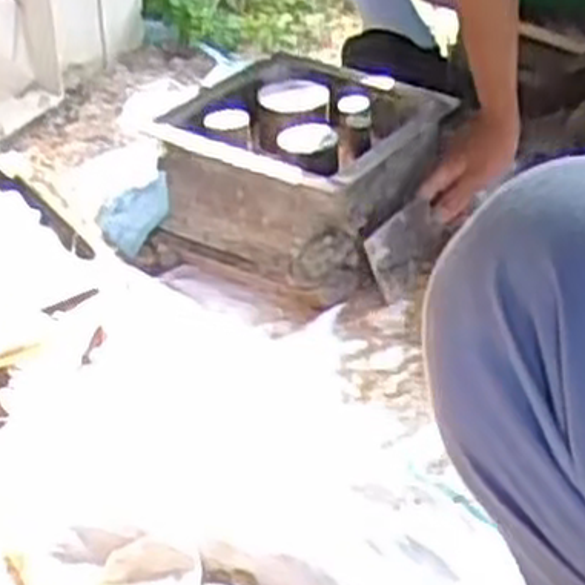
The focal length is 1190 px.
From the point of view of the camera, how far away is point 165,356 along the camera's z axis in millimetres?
1069

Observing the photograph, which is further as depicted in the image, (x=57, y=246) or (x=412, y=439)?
(x=57, y=246)

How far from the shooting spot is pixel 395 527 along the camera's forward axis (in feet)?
2.854

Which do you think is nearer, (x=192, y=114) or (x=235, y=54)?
(x=192, y=114)

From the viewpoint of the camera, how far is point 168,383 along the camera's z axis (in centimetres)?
103.2

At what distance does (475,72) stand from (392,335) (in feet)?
1.456

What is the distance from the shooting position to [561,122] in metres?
1.455

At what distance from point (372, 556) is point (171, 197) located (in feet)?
1.656

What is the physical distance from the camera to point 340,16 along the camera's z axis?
1.730m

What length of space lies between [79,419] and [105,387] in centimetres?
4.6

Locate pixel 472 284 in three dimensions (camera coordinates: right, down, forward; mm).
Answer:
(63, -3, 420)

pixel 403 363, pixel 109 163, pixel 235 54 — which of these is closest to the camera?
pixel 403 363

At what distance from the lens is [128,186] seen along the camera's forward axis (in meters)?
1.308

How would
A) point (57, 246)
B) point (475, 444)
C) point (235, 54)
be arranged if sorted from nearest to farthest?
point (475, 444)
point (57, 246)
point (235, 54)

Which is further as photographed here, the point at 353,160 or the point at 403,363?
the point at 353,160

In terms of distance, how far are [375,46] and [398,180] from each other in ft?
0.991

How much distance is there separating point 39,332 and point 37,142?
1.139ft

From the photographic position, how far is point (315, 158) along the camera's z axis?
1152 mm

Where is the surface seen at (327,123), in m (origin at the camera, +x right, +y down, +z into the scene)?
(0.036, -0.169, 1.206)

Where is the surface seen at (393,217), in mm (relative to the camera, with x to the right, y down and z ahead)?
(99, -73, 1169)

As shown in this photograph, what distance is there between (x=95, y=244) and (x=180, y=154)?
0.123m

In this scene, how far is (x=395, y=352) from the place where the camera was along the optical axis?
1.090m

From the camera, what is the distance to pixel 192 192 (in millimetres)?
1188
